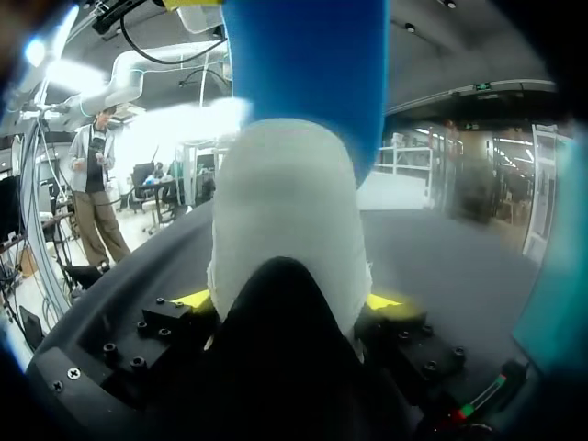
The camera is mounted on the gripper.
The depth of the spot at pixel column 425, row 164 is 282.4 cm.
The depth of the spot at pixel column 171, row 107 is 359.5 cm.
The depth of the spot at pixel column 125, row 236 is 220.1 cm.
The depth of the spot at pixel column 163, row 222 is 182.7 cm.
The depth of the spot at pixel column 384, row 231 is 31.2 cm.
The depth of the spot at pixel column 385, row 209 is 48.8 cm.
